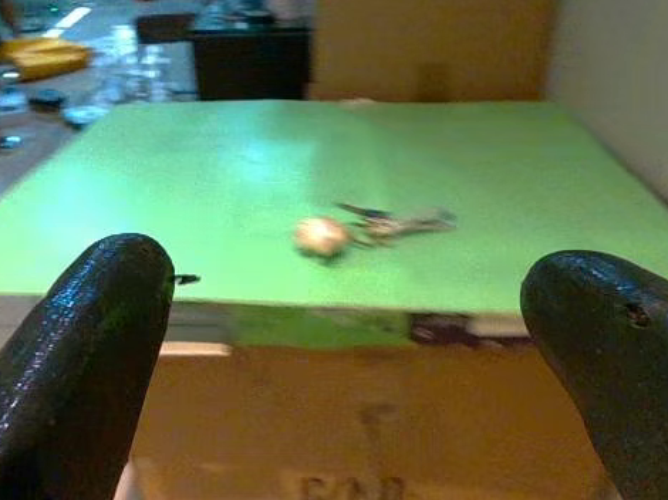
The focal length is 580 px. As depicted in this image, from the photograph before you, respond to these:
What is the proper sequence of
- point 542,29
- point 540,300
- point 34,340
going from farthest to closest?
point 542,29
point 540,300
point 34,340

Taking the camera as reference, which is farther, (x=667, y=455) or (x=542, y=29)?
(x=542, y=29)

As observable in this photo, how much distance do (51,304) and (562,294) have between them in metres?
0.075

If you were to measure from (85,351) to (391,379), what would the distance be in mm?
454

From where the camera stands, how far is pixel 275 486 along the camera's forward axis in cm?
59.7

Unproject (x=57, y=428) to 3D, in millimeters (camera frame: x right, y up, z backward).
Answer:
(-30, -19, -61)

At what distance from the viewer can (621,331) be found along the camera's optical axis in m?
0.079

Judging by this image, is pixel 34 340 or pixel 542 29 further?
pixel 542 29

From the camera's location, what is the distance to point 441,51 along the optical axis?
79.4 centimetres

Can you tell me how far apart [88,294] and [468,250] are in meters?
0.403

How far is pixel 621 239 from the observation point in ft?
1.568

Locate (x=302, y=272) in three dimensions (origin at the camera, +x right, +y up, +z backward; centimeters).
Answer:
(-2.4, -1.6, -42.5)

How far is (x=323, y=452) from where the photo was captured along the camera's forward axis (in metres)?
0.562

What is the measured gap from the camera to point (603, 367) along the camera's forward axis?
0.084 metres

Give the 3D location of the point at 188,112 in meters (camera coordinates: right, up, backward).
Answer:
(-0.201, 0.189, -0.769)

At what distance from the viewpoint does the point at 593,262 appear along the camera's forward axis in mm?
88

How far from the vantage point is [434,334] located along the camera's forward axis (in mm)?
412

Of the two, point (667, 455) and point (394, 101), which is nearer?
point (667, 455)

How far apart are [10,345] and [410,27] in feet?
2.588

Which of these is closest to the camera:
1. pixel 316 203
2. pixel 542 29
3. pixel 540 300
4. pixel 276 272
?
pixel 540 300

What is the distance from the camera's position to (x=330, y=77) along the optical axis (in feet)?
2.642

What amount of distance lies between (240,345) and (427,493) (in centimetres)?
30.7

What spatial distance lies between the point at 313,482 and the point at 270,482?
0.143 ft
